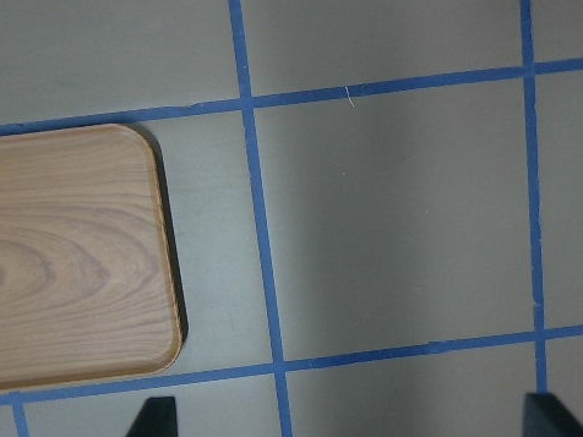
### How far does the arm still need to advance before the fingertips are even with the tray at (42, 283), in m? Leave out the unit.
0.335

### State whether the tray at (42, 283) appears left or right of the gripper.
left

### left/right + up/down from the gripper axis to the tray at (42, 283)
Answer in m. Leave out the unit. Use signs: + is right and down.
-0.241, 0.047

